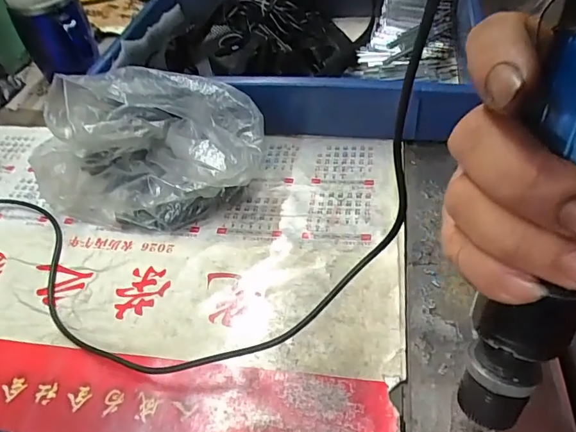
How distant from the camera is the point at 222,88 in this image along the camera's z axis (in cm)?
44.7

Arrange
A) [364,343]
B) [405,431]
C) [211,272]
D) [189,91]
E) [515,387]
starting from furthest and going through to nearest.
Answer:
[189,91], [211,272], [364,343], [405,431], [515,387]

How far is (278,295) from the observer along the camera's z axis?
38.4cm

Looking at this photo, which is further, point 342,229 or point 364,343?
point 342,229

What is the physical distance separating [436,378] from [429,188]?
0.615ft

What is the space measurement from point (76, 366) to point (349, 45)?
1.604 ft

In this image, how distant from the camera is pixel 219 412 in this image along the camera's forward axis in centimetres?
32.5

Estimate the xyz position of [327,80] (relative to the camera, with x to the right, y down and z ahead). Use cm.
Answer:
(3.8, -13.2, 44.7)

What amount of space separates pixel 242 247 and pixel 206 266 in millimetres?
37

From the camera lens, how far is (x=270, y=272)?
1.305 ft

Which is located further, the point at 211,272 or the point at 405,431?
the point at 211,272

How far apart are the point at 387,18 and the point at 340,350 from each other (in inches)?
17.71

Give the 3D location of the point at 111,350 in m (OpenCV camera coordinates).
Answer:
(-0.141, 0.108, 0.366)

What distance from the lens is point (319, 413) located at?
0.317m

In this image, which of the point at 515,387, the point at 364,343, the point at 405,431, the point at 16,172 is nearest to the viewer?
the point at 515,387

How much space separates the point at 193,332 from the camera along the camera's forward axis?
0.369 metres

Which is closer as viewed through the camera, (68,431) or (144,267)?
(68,431)

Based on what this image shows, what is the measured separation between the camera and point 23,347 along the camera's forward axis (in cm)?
37.3

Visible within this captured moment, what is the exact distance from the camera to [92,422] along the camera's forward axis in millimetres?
330

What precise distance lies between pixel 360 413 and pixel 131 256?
0.809 ft

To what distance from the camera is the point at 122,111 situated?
460 millimetres

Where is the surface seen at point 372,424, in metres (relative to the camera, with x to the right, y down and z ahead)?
(0.057, 0.140, 0.308)

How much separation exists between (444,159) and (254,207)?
0.202 meters
